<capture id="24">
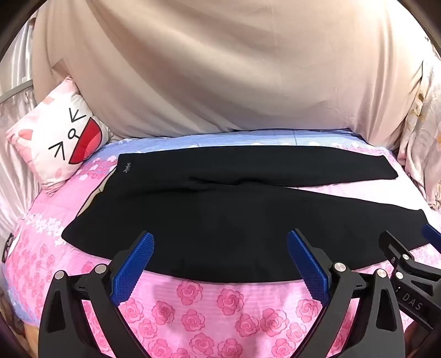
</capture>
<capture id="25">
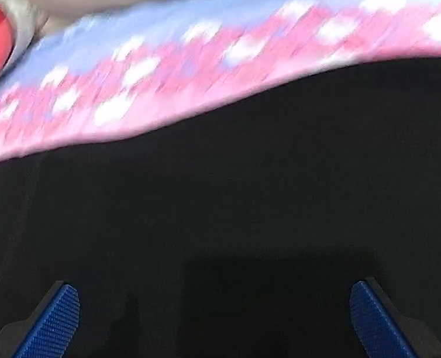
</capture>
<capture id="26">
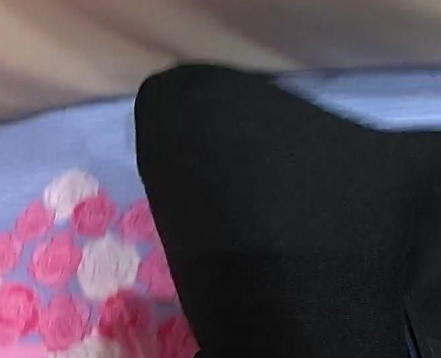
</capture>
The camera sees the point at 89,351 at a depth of 0.161m.
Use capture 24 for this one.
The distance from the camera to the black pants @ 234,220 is 0.278m.
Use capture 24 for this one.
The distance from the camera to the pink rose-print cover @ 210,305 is 0.177m.
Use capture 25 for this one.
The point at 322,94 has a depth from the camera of 0.214m.
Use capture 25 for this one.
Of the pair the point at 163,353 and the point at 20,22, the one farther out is the point at 20,22.
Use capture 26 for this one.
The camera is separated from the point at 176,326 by 0.166m.
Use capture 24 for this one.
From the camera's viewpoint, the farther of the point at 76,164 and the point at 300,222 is the point at 76,164.
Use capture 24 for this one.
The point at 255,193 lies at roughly 0.319m from the camera.
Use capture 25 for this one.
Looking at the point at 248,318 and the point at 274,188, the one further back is the point at 274,188.
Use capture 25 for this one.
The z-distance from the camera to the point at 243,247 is 0.176m.
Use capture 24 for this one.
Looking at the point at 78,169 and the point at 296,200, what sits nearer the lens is the point at 296,200.
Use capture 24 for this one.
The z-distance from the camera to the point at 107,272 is 0.060m.
